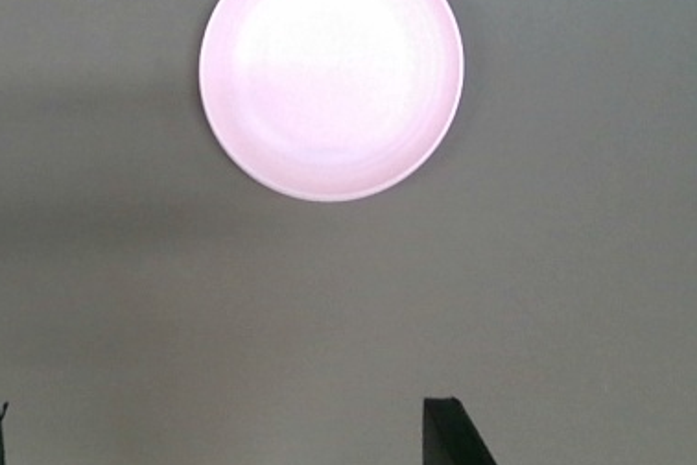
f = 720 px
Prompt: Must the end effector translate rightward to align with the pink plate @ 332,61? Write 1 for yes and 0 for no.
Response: 1

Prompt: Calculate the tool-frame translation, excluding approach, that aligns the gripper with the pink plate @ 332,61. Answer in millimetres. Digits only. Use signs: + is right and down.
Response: [69, -84]

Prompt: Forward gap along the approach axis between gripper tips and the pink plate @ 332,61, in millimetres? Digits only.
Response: 393

